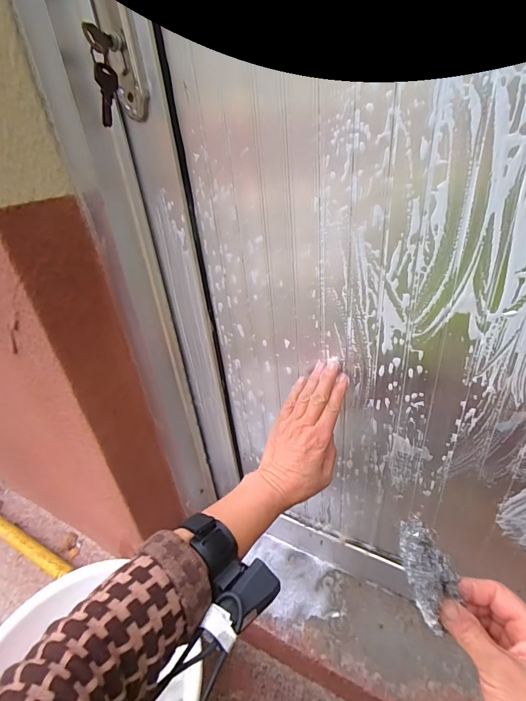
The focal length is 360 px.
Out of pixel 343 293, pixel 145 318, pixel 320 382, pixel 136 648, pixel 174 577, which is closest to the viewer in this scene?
pixel 136 648

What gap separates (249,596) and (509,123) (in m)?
0.426

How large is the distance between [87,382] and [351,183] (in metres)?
0.409

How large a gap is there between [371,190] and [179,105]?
0.219 metres

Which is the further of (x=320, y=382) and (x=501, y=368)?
(x=320, y=382)

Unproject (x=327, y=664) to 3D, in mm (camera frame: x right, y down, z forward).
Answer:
(97, 476, 546)

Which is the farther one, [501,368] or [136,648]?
[501,368]

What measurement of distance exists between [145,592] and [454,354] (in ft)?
1.147

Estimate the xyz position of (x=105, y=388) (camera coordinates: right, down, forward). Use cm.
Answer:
(-22.9, 5.5, 52.1)

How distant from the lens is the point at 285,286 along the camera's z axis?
1.388 ft

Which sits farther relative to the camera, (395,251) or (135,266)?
(135,266)

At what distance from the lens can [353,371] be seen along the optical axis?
17.13 inches

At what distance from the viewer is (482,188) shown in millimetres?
285

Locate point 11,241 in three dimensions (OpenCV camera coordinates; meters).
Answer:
(-0.260, -0.113, 0.372)

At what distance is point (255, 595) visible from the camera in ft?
1.042

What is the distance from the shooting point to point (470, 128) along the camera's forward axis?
27.0cm

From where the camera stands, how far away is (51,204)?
0.402 metres

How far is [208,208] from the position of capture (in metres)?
0.419

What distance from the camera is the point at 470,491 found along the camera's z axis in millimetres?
449

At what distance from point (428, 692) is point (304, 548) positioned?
259 millimetres

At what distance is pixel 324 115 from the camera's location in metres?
0.313

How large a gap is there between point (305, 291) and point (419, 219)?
138mm

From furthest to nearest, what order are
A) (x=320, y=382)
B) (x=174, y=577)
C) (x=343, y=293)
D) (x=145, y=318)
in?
(x=145, y=318), (x=320, y=382), (x=343, y=293), (x=174, y=577)
